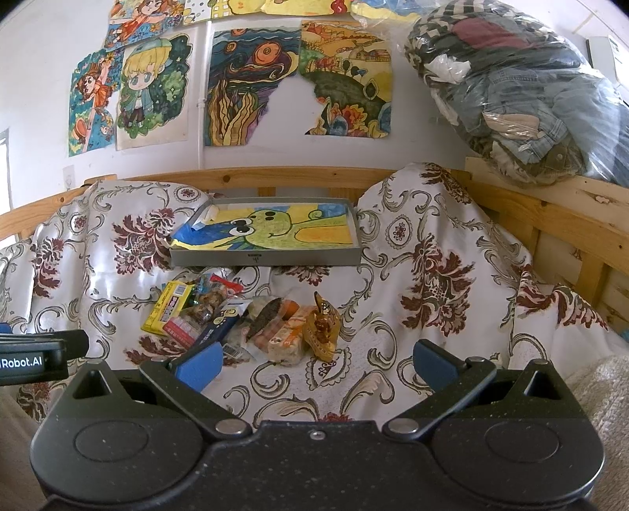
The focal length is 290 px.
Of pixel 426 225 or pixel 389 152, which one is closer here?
pixel 426 225

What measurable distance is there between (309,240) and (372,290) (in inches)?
6.84

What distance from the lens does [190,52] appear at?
62.7 cm

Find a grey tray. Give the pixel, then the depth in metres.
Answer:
(267, 259), 0.503 metres

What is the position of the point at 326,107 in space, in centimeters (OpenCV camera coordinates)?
(2.5, -45.4, 72.5)

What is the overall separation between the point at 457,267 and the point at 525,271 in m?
0.109

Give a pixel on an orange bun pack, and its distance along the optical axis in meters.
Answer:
(289, 341), 0.334 meters

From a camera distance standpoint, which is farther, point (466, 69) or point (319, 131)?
point (319, 131)

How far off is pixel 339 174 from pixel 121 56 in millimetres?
837

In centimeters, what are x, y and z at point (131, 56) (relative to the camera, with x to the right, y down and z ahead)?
(-59.4, -68.7, 60.2)

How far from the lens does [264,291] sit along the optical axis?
1.608 ft

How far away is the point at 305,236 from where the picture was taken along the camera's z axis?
0.600 m

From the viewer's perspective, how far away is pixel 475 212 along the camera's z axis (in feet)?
1.658

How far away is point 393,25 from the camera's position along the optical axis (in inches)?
21.19

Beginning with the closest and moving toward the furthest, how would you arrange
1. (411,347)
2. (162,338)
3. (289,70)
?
(411,347) → (162,338) → (289,70)

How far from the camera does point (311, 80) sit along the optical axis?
0.693 m

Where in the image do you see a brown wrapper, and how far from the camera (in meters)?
(323, 326), 0.385 meters

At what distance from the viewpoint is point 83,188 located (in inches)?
24.75

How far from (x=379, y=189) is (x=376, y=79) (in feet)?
1.162

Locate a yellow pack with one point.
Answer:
[168, 307]

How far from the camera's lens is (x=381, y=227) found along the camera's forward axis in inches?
23.03
